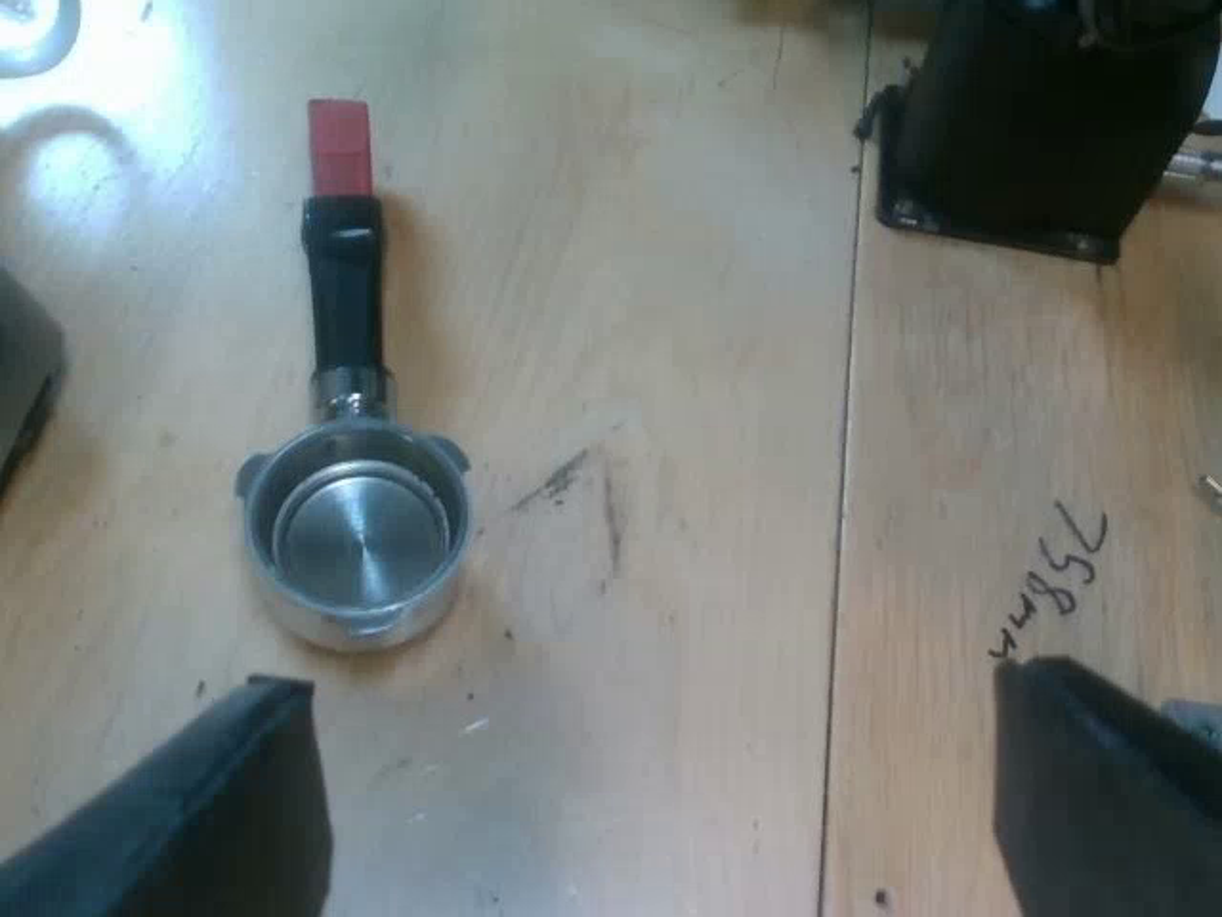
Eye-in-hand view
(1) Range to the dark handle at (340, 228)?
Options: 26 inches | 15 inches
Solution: 15 inches
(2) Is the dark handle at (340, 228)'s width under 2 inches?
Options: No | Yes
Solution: Yes
